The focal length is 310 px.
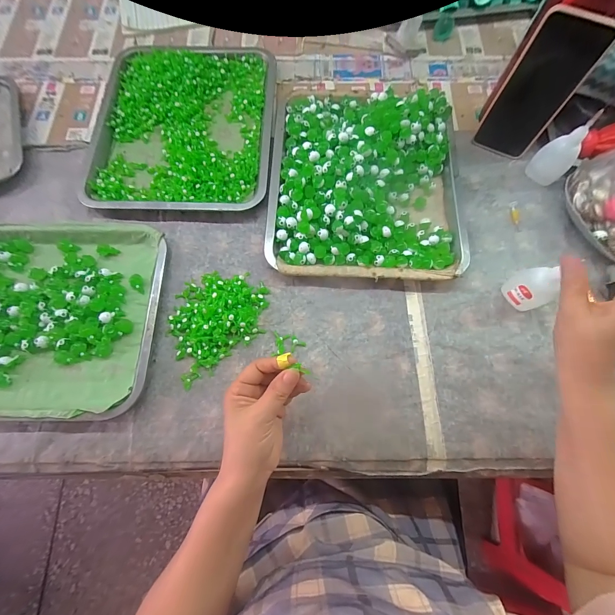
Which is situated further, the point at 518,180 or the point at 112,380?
the point at 518,180

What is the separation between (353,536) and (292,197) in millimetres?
423

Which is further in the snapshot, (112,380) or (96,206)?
(96,206)

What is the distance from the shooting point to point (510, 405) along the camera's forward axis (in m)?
0.353

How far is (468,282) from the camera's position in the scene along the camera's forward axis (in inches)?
15.80

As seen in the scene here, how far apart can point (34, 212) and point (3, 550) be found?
46.52 inches

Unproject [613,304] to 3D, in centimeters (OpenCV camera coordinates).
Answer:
(24.3, -0.2, 24.3)

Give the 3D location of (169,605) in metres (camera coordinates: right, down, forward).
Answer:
(-0.120, 0.259, 0.267)

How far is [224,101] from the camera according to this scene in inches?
19.28

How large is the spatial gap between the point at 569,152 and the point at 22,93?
0.797 m

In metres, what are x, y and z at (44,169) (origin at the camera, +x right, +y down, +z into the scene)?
(-0.381, -0.200, 0.444)

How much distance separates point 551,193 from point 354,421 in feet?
1.390

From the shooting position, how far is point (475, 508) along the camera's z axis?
0.894m

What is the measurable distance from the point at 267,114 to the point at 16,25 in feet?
1.604

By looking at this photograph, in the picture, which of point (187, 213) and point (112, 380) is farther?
point (187, 213)

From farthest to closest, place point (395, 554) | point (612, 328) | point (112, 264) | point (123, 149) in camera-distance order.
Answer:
point (123, 149), point (112, 264), point (395, 554), point (612, 328)

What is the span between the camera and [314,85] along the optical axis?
0.499 meters

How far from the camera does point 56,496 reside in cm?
97.8

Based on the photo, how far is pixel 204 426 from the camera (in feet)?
1.147

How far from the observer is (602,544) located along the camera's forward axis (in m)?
0.272

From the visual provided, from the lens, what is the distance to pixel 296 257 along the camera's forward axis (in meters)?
0.386

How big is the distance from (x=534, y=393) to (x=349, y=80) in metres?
0.532

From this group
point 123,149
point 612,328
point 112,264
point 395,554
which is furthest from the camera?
point 123,149
